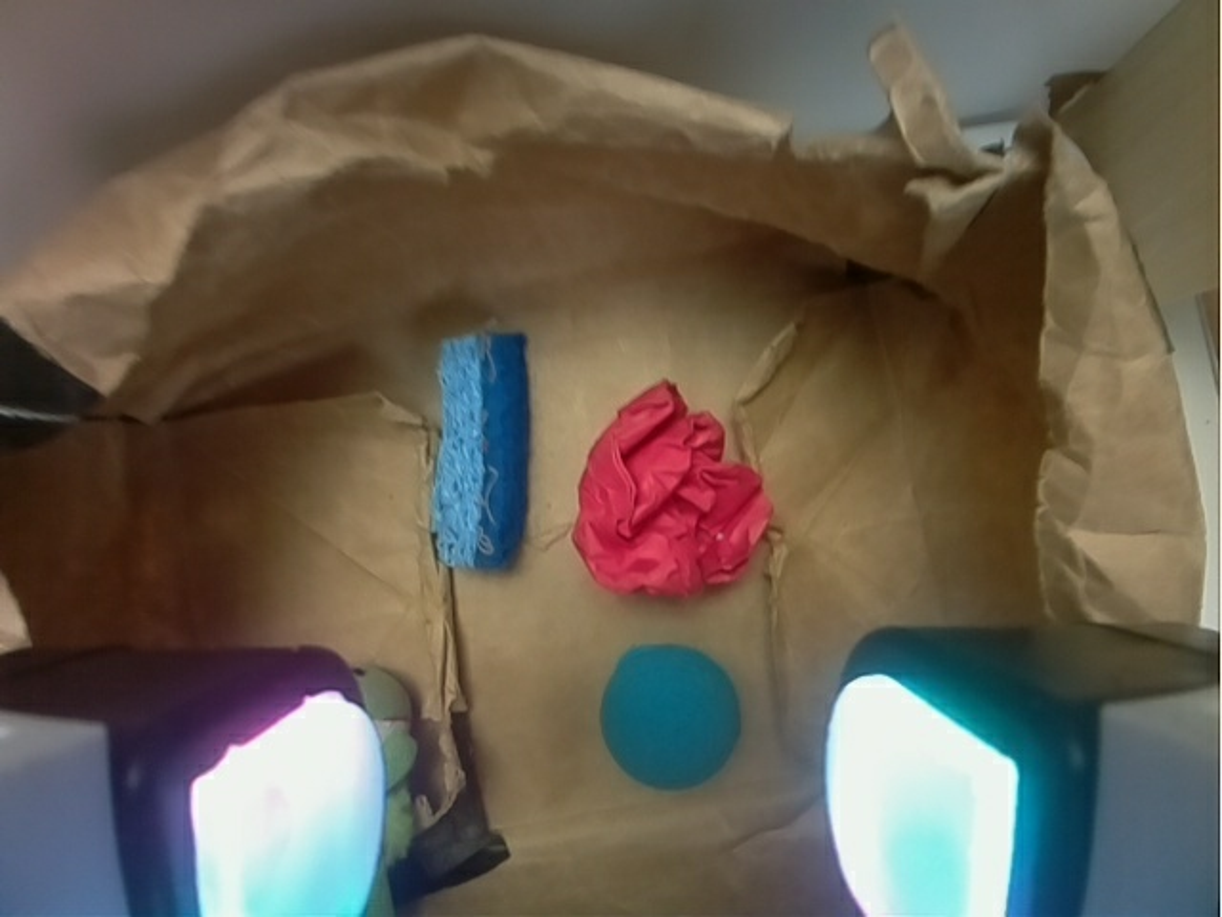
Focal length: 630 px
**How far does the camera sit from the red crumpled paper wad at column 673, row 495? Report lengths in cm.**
It's roughly 16.7 centimetres from the lens.

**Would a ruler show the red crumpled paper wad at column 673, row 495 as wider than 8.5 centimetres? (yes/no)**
no

